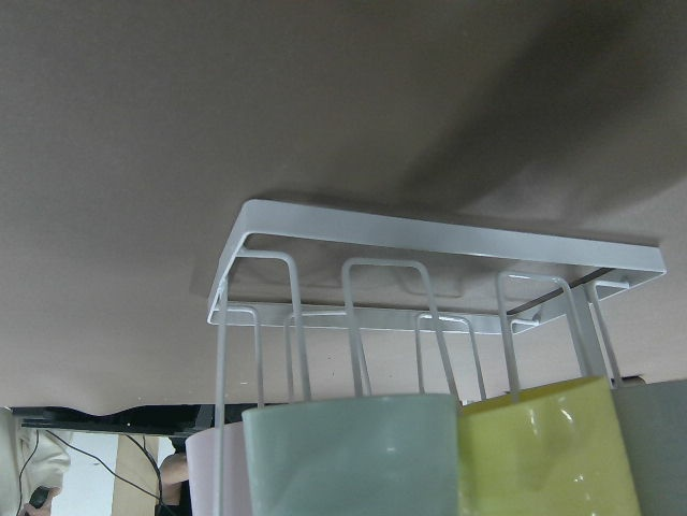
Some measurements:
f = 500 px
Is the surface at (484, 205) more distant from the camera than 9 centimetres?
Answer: Yes.
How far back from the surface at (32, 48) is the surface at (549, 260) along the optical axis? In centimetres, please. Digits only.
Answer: 11.6
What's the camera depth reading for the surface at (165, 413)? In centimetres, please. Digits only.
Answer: 74.6
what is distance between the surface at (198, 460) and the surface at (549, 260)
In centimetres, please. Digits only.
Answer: 19.5
